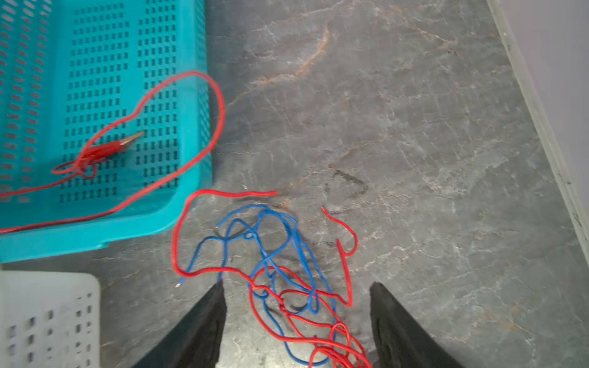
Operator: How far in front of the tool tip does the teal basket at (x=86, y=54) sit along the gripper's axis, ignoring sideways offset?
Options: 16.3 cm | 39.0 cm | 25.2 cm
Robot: 25.2 cm
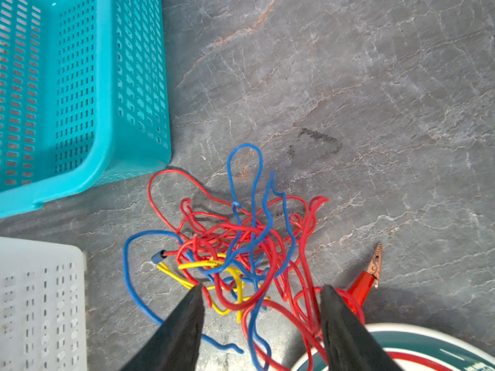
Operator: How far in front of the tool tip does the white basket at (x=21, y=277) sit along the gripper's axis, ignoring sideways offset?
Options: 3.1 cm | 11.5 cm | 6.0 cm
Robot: 6.0 cm
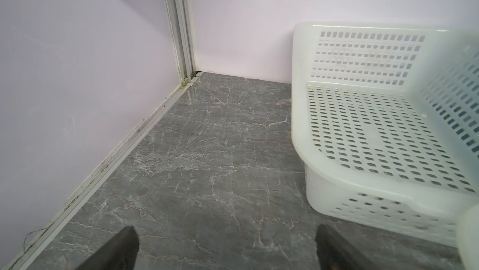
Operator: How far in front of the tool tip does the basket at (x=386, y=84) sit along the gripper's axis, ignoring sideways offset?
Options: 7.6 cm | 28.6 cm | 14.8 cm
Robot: 28.6 cm
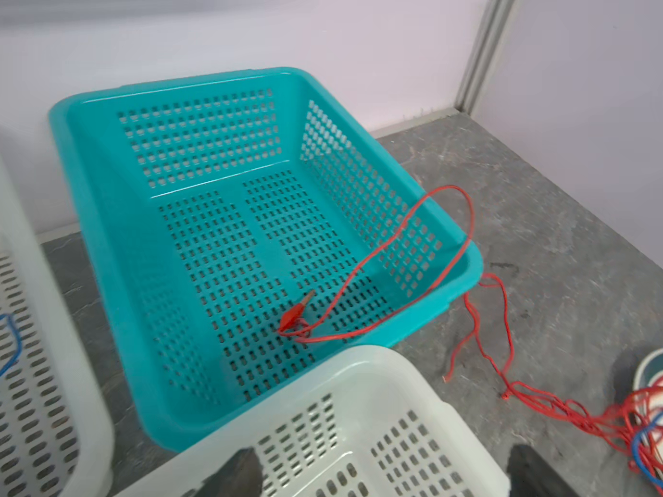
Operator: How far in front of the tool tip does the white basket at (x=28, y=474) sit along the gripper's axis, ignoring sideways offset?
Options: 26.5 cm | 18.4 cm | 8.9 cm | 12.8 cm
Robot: 8.9 cm
